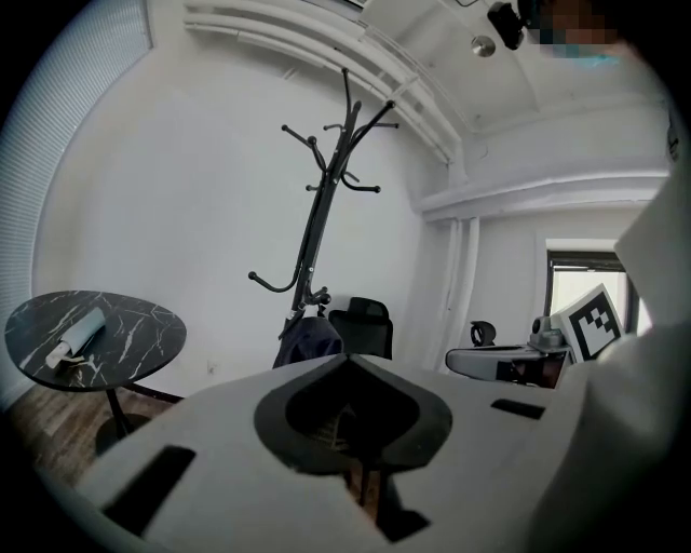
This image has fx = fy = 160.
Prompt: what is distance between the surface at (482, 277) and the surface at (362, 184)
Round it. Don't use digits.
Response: One hundred thirty-two centimetres

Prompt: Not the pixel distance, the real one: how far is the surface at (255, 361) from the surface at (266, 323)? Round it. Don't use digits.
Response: Twenty-seven centimetres

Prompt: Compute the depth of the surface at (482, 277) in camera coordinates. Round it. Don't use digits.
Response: One hundred twenty-one centimetres

